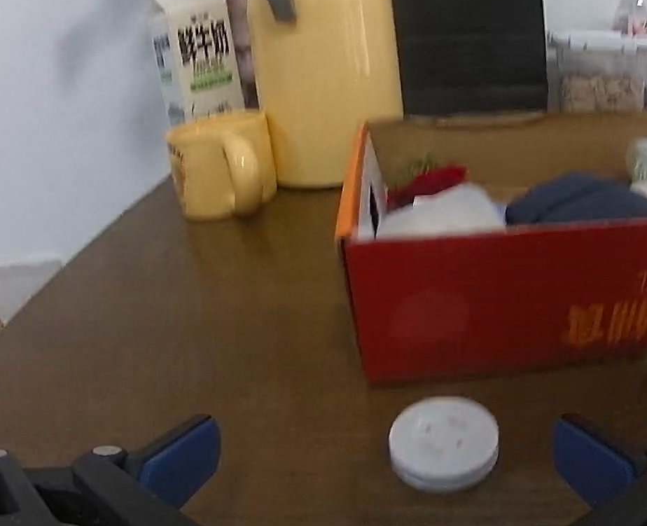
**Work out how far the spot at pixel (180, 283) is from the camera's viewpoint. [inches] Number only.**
14.0

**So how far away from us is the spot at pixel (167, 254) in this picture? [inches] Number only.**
16.0

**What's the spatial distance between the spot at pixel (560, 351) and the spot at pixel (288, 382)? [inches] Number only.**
4.9

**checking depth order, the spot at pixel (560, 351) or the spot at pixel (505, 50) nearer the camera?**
spot at pixel (560, 351)

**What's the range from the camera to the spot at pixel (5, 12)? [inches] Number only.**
27.8

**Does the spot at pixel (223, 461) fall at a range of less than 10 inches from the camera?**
yes

